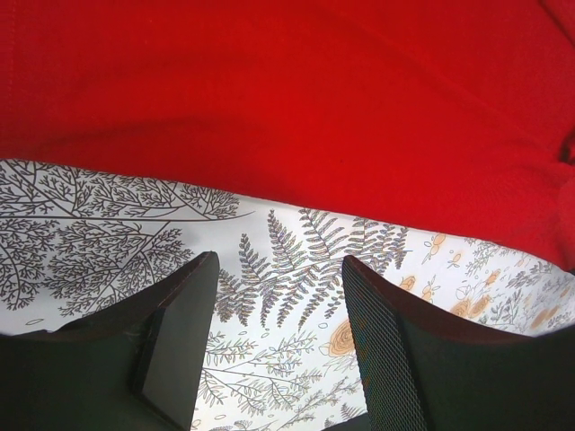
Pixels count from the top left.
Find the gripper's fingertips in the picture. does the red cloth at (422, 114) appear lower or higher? higher
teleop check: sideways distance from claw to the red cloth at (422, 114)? 7.4 cm right
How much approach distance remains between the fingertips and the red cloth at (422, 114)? roughly 7.6 cm
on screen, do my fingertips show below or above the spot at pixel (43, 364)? above
